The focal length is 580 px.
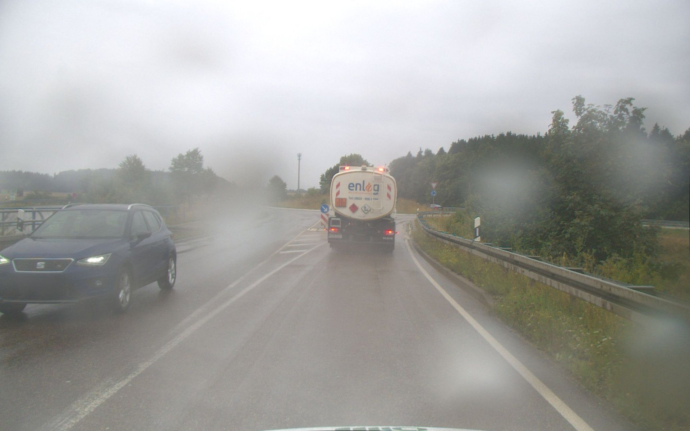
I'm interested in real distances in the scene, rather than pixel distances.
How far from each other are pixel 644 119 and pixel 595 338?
14.3 m

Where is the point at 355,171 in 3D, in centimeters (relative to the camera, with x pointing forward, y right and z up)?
(2055, 18, 135)

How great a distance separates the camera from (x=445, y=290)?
1190 cm

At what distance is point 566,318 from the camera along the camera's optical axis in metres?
7.08

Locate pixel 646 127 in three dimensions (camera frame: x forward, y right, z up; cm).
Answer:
(1749, 892, 244)

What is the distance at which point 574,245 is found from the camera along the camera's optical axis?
1783 centimetres

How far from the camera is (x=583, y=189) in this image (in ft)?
57.9

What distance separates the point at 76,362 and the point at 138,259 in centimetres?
161

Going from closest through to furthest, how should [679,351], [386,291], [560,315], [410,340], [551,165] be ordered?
[679,351] < [410,340] < [560,315] < [551,165] < [386,291]

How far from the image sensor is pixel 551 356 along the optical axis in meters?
6.33

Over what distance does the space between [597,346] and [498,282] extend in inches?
184

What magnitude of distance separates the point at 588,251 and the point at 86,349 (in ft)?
46.0

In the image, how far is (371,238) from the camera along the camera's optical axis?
20.6 metres

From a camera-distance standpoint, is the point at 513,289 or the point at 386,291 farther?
the point at 386,291

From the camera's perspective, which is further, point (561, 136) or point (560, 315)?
point (561, 136)

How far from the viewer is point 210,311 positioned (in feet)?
28.2

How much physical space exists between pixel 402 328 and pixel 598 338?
239 cm

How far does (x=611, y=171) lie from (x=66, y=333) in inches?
587

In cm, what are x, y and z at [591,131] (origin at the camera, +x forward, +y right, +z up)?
(1790, 743, 237)

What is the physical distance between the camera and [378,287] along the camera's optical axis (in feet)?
67.1

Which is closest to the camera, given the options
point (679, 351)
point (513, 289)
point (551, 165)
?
point (679, 351)

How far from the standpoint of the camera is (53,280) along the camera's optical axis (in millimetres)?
8430

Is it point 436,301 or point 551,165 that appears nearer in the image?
point 436,301
